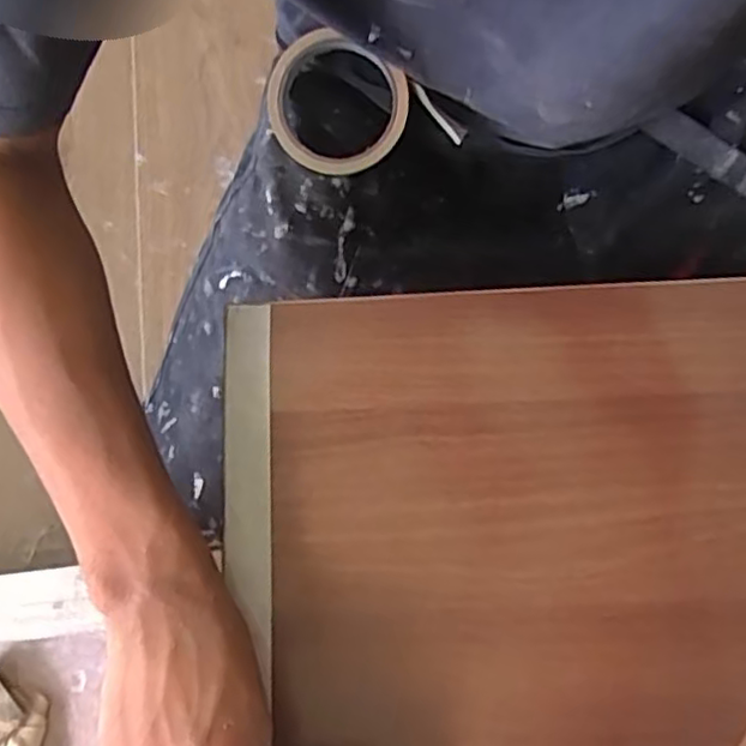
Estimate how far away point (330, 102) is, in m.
0.528
